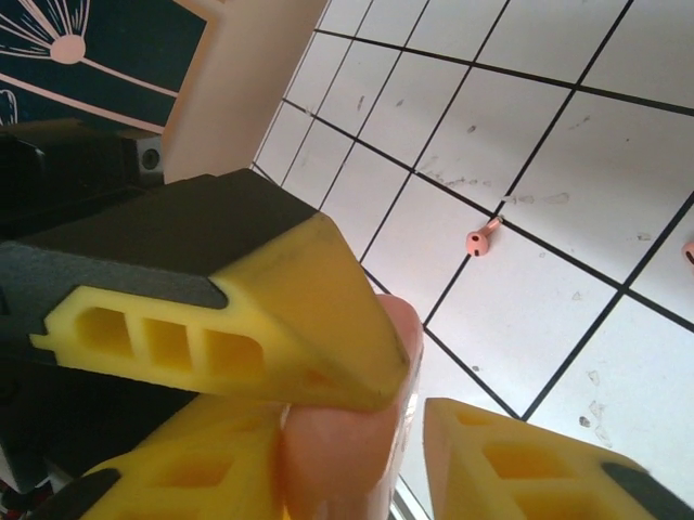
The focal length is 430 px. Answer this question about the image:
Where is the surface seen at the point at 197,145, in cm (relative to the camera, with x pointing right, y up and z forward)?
(-22.9, 18.3, 65.5)

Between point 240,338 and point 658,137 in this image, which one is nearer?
point 240,338

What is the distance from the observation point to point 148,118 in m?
0.61

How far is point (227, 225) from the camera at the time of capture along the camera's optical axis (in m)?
0.07

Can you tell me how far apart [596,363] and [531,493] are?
0.22 meters

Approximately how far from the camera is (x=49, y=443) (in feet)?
0.34

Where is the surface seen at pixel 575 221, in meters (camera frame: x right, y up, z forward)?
(0.144, 0.027, 0.267)

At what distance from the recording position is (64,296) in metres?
0.07

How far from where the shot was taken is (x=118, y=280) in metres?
0.07

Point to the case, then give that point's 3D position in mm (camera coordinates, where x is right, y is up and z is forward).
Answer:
[336,444], at (-2, -32, 76)

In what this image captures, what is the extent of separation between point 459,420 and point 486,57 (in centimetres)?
34.9

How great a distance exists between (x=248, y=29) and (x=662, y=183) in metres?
0.57

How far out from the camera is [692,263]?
21.0 centimetres

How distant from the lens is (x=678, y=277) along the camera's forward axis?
0.22m

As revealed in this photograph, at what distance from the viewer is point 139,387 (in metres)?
0.13

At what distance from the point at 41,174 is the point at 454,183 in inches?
11.82

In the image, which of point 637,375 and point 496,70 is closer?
point 637,375

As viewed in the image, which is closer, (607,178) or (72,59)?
(607,178)
